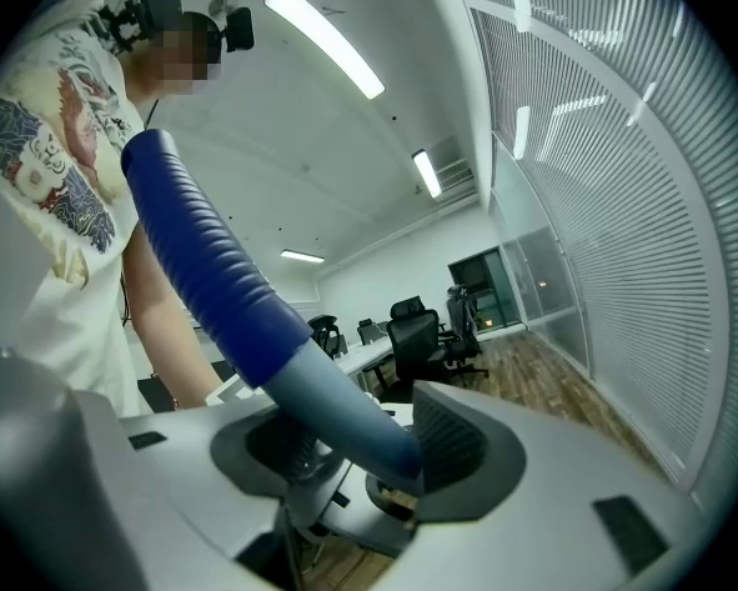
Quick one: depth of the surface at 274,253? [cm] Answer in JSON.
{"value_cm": 446}
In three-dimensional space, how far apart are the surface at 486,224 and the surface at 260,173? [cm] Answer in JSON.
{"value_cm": 441}
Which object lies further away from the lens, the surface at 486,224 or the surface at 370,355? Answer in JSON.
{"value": "surface at 486,224"}
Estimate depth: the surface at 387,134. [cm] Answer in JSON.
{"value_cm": 238}
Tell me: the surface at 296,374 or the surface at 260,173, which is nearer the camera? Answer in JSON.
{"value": "surface at 296,374"}
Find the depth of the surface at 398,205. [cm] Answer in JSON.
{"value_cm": 428}
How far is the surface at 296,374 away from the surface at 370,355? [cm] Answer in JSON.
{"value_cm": 184}
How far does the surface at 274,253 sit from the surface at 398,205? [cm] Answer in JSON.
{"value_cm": 336}
